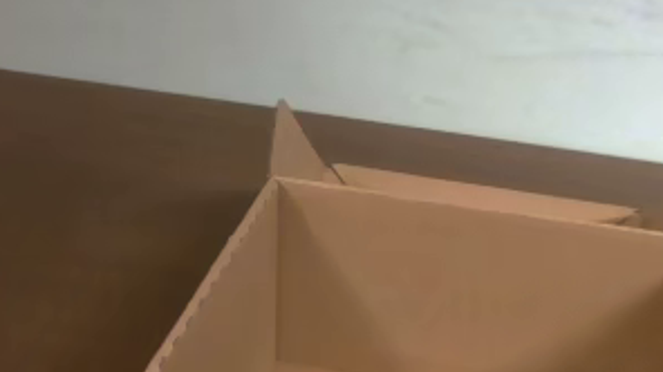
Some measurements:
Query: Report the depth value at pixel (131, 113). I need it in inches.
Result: 24.5 inches.
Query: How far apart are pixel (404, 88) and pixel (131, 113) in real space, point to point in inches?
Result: 9.0 inches.
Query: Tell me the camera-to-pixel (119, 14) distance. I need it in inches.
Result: 25.3 inches.
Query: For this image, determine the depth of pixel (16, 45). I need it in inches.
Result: 26.8 inches.
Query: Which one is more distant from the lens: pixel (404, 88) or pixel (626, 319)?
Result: Pixel (404, 88).
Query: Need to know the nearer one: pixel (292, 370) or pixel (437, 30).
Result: Pixel (292, 370).
